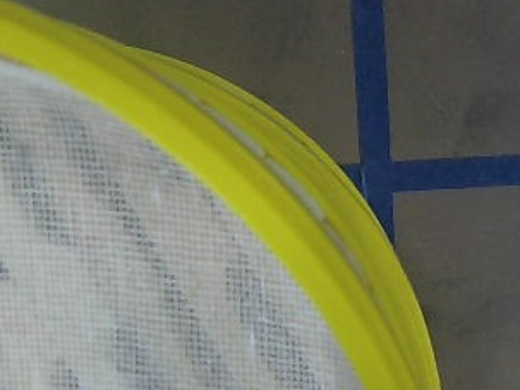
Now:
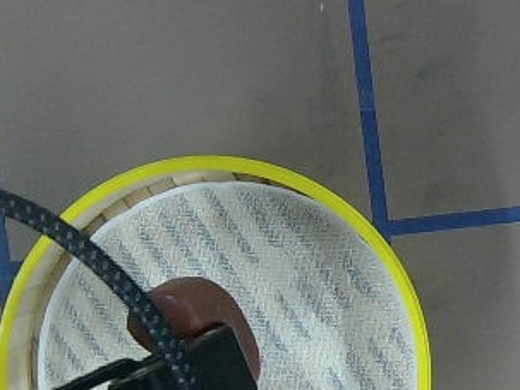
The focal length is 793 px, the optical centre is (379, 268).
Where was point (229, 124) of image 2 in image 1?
out of view
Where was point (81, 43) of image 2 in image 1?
out of view
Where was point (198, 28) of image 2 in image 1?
out of view
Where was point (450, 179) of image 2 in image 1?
out of view
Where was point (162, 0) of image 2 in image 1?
out of view
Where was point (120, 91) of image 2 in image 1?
out of view
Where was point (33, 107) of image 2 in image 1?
out of view
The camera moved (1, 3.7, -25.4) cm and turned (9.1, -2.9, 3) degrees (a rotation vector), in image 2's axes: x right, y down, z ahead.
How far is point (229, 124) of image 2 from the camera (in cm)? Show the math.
Same point in image 1: out of view, so can't triangulate
Depth by eye ≈ 50.6 cm
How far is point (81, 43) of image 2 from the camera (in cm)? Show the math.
Same point in image 1: out of view, so can't triangulate
Depth by eye ≈ 50.2 cm
